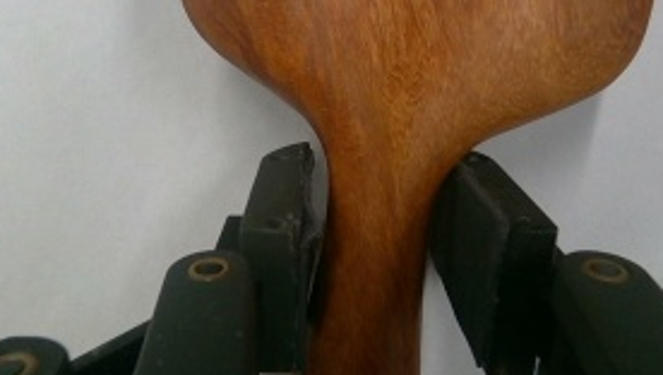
- Tell me the distance from the viewpoint to the hairbrush seen at (423, 25). In cm, please. No need to be exact.
- That's 7 cm.
- Tell me the distance from the viewpoint to the surface at (46, 349). In cm, please. No need to be exact.
- That's 6 cm.
- Tell me the distance from the viewpoint to the surface at (147, 155). In cm, please. No need to be exact.
- That's 11 cm.
- Tell me the distance from the viewpoint to the surface at (426, 340). In cm, please. No need to be exact.
- That's 11 cm.
